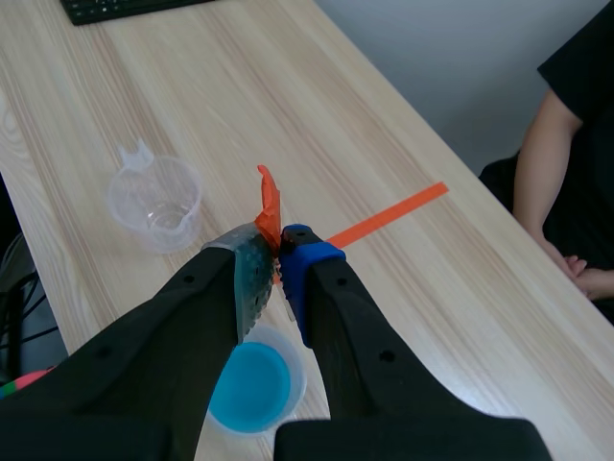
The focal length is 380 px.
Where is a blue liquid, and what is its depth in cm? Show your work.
Location: (252, 389)
Opposite edges: (233, 429), (273, 349)
Span in pixels = sqrt((273 - 233)**2 + (429 - 349)**2) = 89 px
Physical span ~ 8.2 cm
Depth = focal length * physical span / span in pixels = 380 * 8.2 / 89 = 35.0 cm
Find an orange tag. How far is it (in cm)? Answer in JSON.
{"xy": [267, 221], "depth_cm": 12.6}
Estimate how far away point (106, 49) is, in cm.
58.7
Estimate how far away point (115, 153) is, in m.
0.502
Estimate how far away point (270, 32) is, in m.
0.681
